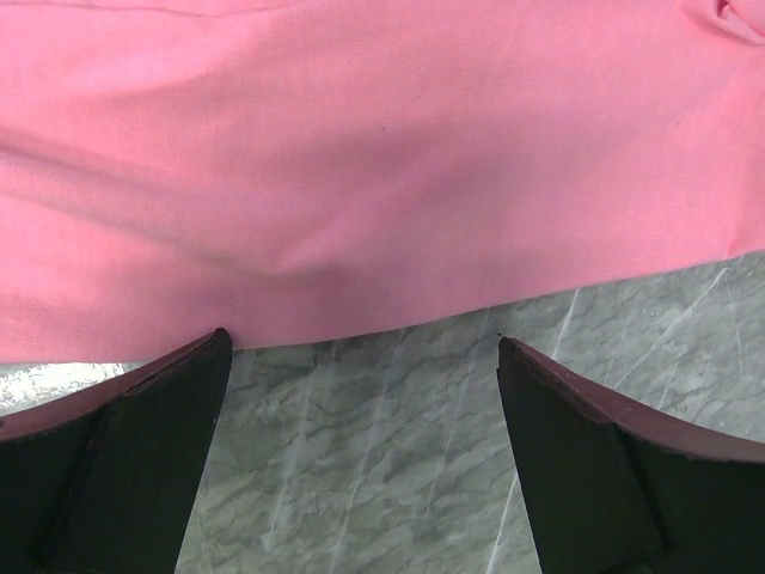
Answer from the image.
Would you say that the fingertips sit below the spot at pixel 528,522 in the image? No.
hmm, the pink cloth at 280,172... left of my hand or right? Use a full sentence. To grasp the pink cloth at 280,172, the jaws have to slide left.
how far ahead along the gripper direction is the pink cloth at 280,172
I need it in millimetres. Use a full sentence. The forward offset of the pink cloth at 280,172 from the gripper's fingertips along the gripper's axis is 42 millimetres.
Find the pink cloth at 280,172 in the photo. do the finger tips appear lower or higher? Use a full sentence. In the photo, the finger tips appear lower than the pink cloth at 280,172.
